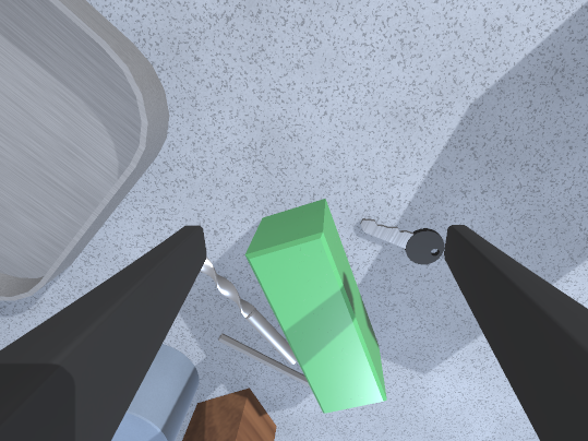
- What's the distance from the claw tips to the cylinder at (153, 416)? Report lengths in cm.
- about 13.0 centimetres
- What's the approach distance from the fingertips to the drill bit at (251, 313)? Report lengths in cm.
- about 4.5 centimetres
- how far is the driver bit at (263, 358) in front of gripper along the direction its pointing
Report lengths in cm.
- about 4.8 centimetres
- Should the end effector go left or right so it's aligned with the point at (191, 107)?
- left
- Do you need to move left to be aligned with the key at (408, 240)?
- no
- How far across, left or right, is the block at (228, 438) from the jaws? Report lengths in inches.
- left 2.0 inches
